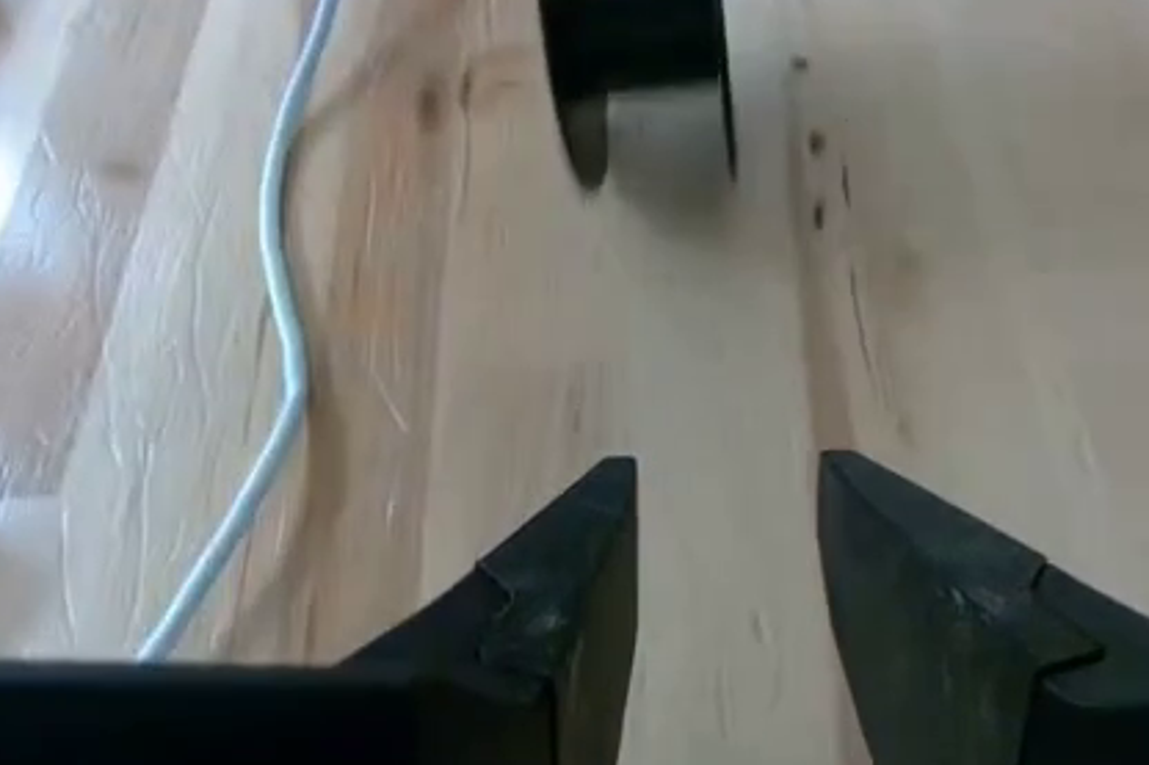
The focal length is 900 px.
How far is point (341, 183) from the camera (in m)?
0.234
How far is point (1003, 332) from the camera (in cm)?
18.1
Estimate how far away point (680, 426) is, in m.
0.183
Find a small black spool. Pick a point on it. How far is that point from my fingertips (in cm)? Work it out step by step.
Where the fingertips would meet: pixel (718, 492), depth ≈ 11.0 cm
Small black spool: pixel (633, 23), depth ≈ 19.1 cm
Ahead = object depth - fingertip depth = 19.1 - 11.0 = 8.1 cm
Right of the fingertips ≈ -1.0 cm
Down from the fingertips ≈ -8.6 cm
Distance = √(ahead² + right² + down²) = √(8.1² + (-1.0)² + (-8.6)²) = 11.9 cm
